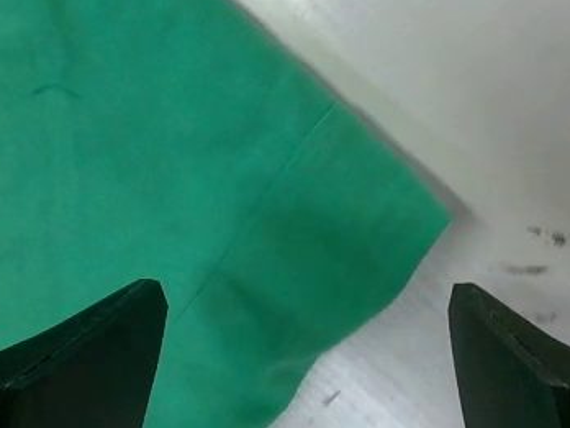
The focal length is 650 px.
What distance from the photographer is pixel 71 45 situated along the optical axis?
0.17 metres

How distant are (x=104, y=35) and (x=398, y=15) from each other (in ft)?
0.24

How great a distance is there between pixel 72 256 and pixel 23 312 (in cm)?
2.6

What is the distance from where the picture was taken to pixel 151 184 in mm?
174

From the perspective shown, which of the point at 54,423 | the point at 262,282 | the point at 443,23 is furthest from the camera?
the point at 262,282

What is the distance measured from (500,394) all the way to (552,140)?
0.07 m

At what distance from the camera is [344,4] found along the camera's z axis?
15.5 cm

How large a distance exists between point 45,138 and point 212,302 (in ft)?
0.21

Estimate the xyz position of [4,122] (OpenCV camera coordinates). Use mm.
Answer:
(-76, -25, 178)

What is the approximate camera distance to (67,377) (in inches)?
3.94

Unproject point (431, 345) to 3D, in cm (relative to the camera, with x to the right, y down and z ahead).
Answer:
(4.0, 3.6, 17.4)

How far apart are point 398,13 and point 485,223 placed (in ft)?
0.19

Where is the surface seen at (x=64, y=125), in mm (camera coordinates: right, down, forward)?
(-58, -24, 175)

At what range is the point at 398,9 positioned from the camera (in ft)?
0.50

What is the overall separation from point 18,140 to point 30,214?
21 millimetres

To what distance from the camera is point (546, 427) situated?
0.08 meters

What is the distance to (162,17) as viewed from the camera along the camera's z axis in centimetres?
16.0

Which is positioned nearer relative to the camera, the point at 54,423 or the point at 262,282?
the point at 54,423

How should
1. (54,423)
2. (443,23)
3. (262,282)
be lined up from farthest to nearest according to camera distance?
(262,282) → (443,23) → (54,423)

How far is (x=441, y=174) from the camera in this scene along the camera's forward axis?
16.2 centimetres

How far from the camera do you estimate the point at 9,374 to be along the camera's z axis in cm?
9.3

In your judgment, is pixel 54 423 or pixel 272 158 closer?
pixel 54 423

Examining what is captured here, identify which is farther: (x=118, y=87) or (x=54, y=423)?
(x=118, y=87)
